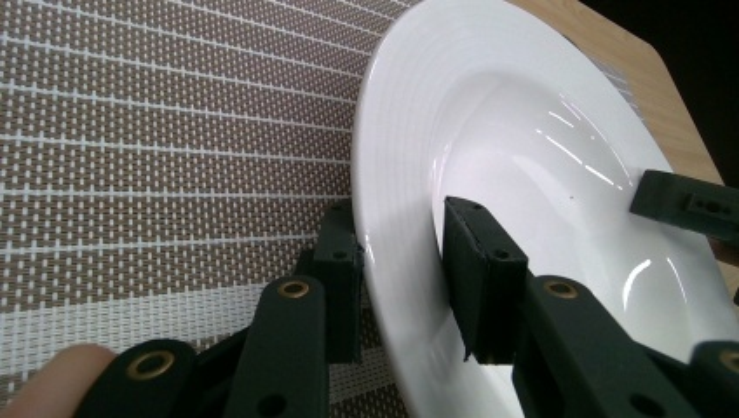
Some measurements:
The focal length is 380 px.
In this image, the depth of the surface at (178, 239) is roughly 3.7 inches.
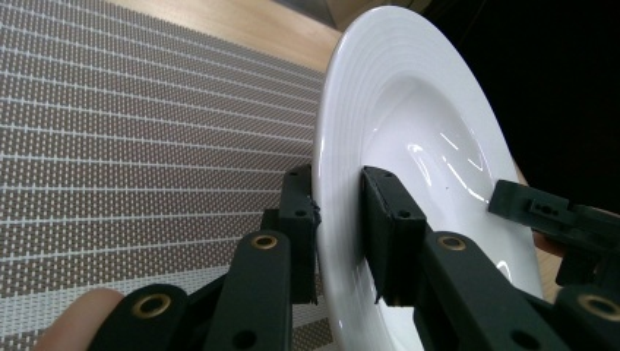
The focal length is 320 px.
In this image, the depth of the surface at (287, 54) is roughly 10.1 inches.
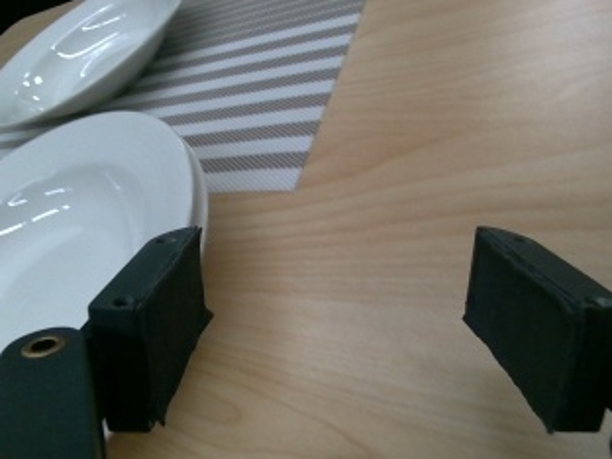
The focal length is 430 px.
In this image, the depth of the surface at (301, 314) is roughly 6.6 inches.
